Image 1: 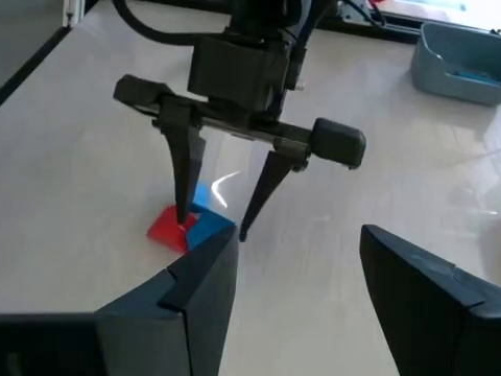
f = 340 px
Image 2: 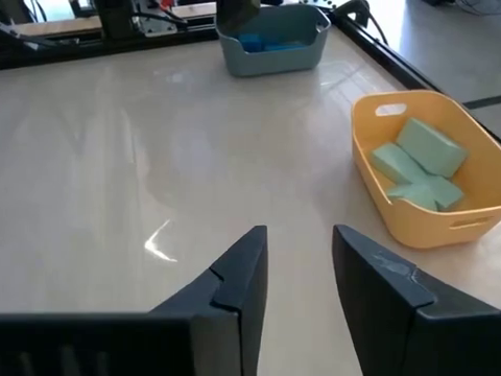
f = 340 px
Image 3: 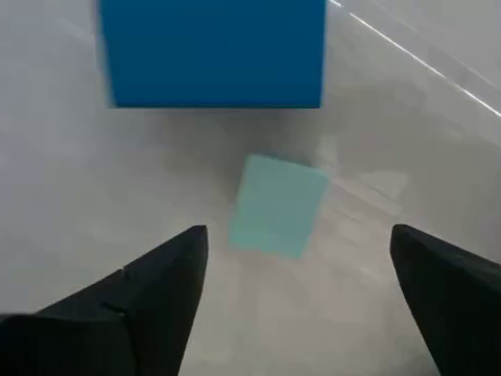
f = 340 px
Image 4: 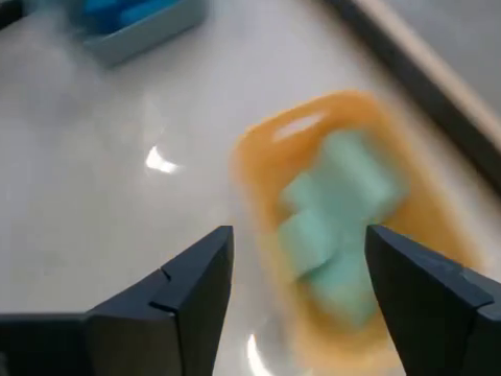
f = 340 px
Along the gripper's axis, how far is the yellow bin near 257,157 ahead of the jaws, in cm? 11.3
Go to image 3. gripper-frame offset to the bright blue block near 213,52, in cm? left by 2.8 / up by 5.7 / forward by 0.9
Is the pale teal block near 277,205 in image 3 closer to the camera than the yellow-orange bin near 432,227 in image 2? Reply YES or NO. YES.
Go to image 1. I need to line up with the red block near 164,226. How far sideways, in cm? left by 10.3
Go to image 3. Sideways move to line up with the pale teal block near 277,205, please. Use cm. left by 0.9
